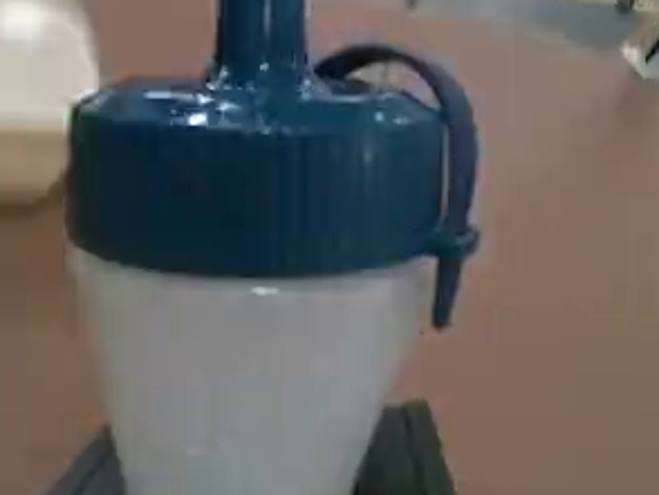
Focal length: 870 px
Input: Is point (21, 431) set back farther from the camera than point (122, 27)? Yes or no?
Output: No.
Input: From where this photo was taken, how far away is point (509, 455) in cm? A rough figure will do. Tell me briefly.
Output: Maybe 46cm.
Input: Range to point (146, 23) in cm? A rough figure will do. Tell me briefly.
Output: Maybe 62cm.
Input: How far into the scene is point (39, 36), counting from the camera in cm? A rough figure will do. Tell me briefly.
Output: About 45cm from the camera.
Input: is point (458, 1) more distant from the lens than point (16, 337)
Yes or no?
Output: Yes.
